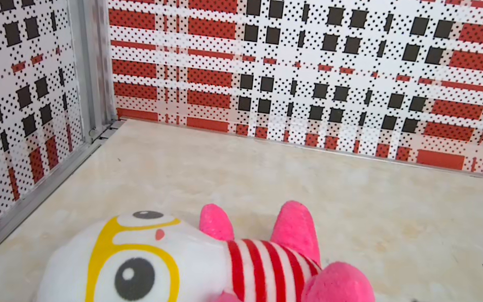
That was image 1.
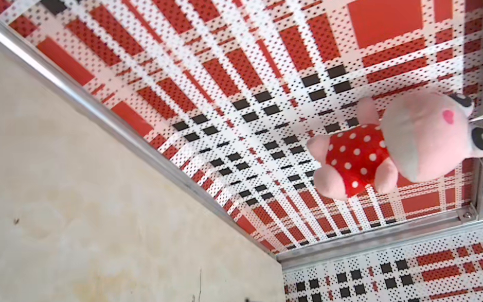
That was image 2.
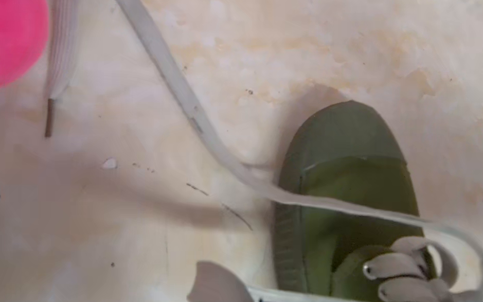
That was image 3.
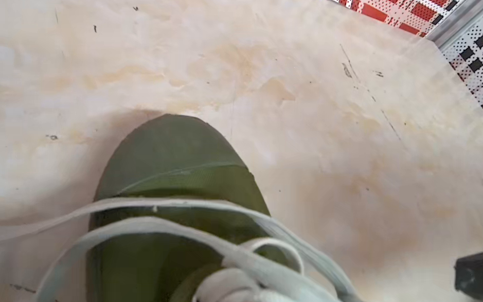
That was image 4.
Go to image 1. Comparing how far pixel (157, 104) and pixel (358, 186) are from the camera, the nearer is pixel (358, 186).
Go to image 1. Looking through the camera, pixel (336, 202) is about thirty-nine centimetres away.
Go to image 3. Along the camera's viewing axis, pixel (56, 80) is seventeen centimetres out.
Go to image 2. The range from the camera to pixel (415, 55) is forty-one centimetres.
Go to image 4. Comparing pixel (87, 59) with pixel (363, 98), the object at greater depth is pixel (363, 98).
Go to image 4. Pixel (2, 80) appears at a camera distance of nineteen centimetres.
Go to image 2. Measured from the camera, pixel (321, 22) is thirty-seven centimetres away.
